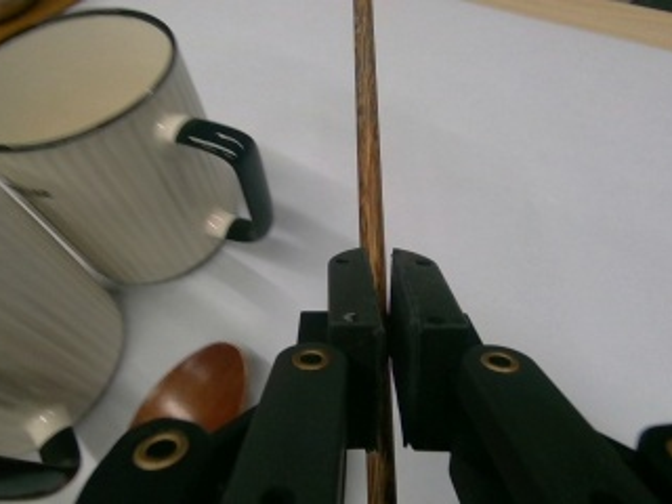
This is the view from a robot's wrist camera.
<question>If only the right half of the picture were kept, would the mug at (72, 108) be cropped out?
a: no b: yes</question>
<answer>b</answer>
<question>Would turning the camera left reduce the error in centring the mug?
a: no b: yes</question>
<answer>b</answer>
